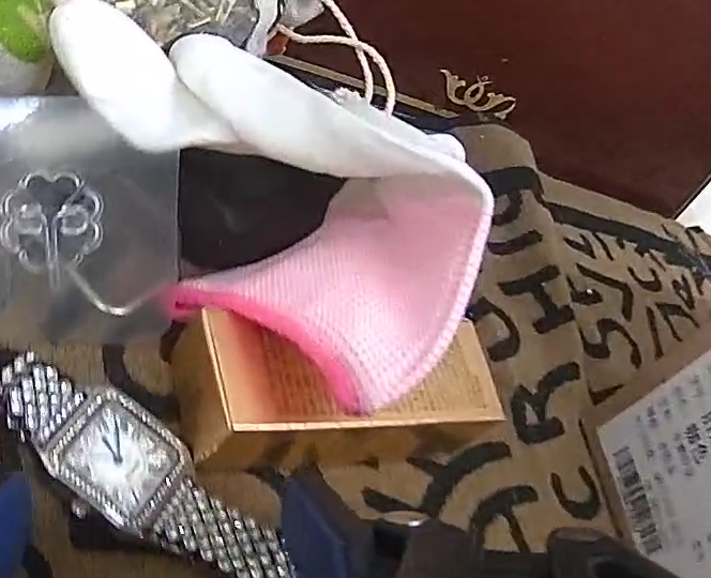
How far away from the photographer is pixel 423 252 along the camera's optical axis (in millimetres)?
179

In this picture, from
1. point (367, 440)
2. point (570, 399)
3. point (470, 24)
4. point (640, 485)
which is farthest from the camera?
point (470, 24)

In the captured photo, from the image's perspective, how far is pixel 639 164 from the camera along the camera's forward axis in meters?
0.415

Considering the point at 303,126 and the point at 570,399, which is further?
the point at 570,399

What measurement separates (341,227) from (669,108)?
0.268 m

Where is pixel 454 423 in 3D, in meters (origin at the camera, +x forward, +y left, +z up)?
(0.197, -0.025, -0.033)

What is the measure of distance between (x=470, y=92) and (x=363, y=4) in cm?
7.3

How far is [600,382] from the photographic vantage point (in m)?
0.285

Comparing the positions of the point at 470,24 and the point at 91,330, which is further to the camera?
the point at 470,24

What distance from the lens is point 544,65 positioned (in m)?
0.342

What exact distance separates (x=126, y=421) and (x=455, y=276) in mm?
79

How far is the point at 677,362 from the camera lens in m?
0.238

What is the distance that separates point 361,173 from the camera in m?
0.175

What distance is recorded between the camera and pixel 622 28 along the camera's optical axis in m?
0.337

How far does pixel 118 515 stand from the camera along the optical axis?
156mm

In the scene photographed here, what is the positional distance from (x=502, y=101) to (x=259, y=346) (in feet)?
0.718

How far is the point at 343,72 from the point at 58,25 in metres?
0.160

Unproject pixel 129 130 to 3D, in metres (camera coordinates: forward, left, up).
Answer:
(0.170, 0.050, 0.036)

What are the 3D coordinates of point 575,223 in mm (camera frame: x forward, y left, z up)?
(357, -102, 30)

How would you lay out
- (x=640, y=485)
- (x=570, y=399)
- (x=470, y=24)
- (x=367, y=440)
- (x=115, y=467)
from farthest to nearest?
(x=470, y=24)
(x=570, y=399)
(x=640, y=485)
(x=367, y=440)
(x=115, y=467)

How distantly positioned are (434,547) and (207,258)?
0.116 meters

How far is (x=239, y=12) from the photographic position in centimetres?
20.9

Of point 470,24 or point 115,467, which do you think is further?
point 470,24
